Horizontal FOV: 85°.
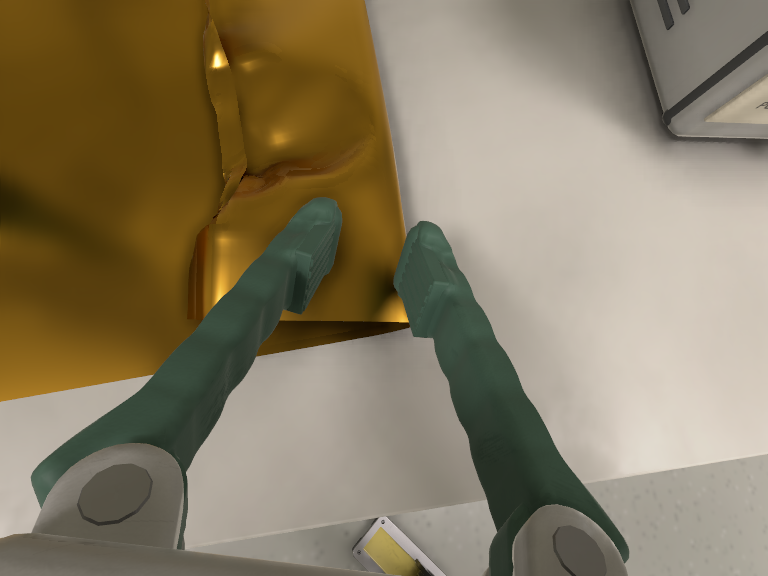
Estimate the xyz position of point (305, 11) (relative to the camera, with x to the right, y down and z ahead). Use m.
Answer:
(-0.044, -0.156, 0.237)

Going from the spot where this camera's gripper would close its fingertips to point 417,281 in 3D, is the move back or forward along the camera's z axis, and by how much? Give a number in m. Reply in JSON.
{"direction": "back", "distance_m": 0.022}

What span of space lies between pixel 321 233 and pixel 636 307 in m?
0.19

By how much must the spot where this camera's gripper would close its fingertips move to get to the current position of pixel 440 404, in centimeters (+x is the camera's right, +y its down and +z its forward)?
(3.4, 7.4, 2.9)

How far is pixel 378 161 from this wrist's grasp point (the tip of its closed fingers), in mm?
52

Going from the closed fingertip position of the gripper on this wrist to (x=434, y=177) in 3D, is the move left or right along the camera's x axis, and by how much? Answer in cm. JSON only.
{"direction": "right", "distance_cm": 3.5}

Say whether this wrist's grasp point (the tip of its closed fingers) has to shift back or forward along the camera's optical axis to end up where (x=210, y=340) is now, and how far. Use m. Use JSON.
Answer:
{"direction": "back", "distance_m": 0.079}

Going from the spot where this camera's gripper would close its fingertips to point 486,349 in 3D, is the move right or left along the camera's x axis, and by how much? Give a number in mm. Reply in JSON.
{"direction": "right", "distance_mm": 35}

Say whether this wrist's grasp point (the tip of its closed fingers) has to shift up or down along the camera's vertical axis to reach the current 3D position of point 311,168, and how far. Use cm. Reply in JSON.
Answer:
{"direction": "up", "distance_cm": 4.1}

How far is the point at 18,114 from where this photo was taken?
203 mm

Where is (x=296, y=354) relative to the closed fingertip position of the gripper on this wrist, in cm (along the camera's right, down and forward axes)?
(-3.5, 4.9, 2.2)

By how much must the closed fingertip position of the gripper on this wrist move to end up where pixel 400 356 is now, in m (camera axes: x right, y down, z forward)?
(0.014, 0.051, 0.031)

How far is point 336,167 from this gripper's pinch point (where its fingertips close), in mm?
50

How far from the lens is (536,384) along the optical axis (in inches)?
8.52

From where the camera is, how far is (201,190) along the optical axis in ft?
0.69

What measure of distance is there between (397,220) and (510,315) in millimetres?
80

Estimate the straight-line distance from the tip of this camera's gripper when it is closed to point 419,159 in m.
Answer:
0.09

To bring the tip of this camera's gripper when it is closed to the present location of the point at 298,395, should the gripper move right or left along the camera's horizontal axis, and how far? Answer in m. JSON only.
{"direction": "left", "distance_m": 0.033}

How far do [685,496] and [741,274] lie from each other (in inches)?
46.83

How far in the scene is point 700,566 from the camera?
42.62 inches
